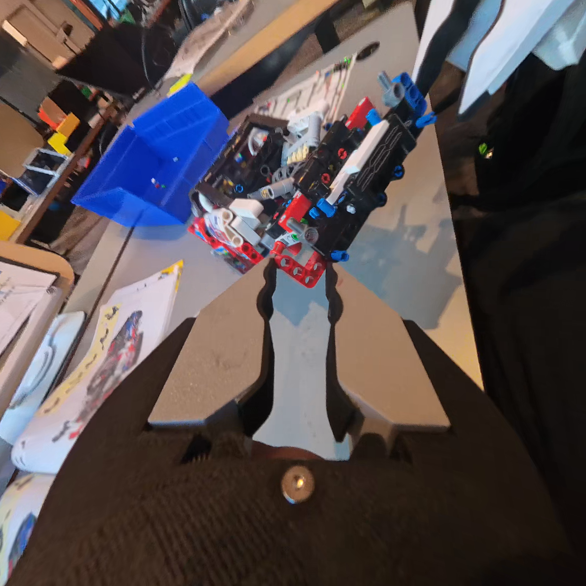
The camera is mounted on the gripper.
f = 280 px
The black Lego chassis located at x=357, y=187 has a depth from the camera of 5.0 in.
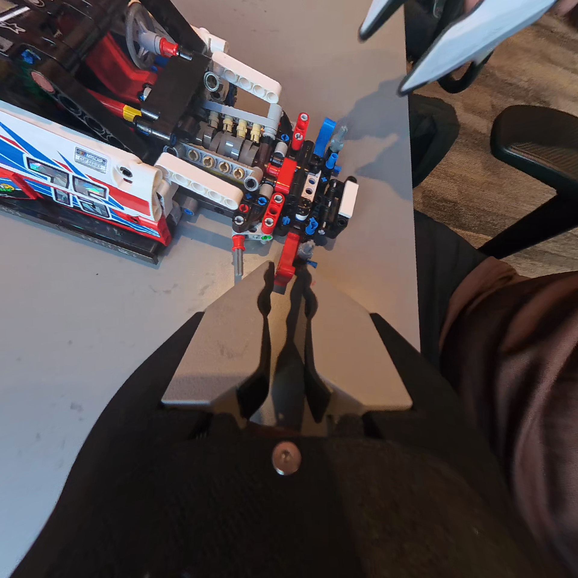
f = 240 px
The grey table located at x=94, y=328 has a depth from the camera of 4.9 in.
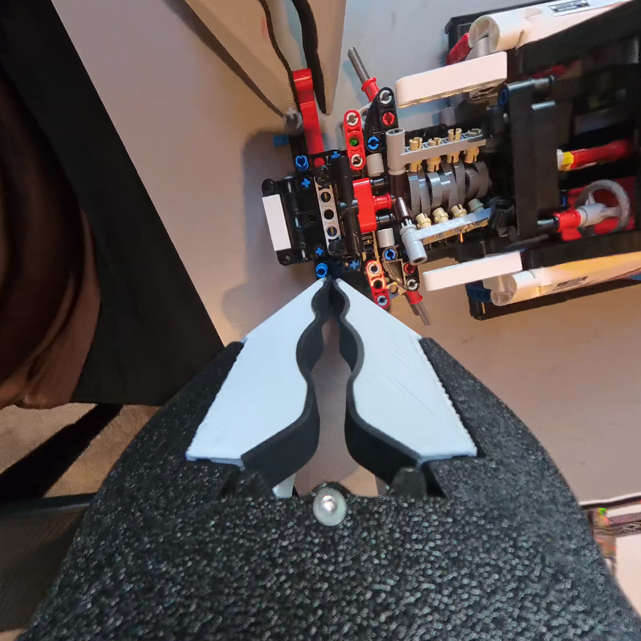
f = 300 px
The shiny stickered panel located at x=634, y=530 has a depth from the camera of 8.0 in.
